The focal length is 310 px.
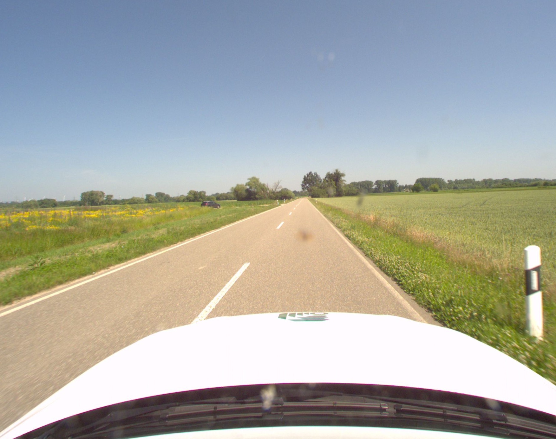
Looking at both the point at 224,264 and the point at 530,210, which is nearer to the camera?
the point at 224,264

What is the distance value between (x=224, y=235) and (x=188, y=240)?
144 cm

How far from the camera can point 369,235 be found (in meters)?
9.94

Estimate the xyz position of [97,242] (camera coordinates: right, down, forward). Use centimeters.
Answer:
(-911, 109, 1649)

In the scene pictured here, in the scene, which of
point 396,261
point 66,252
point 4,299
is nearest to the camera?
point 4,299

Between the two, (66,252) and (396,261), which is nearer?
(396,261)

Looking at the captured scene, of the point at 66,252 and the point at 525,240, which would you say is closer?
the point at 525,240

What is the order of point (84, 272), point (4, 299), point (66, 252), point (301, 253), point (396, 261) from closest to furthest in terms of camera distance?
point (4, 299), point (396, 261), point (84, 272), point (301, 253), point (66, 252)

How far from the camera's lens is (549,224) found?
13201 millimetres

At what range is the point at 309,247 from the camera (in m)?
9.22

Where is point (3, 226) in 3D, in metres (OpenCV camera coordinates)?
(-19.26, 0.40, 23.24)

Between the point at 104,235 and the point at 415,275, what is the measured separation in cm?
1792

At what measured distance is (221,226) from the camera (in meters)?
17.1

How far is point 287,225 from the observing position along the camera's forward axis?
1654 cm

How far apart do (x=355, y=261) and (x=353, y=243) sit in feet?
8.72

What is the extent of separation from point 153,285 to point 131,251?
360 centimetres

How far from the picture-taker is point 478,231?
1232 centimetres

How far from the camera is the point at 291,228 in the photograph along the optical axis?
1496cm

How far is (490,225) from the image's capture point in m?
13.5

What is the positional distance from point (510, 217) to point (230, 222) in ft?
55.6

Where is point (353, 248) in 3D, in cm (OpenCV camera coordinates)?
(219, 83, 883)

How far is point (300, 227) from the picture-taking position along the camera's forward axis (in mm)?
15629

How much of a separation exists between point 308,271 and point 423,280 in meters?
2.33
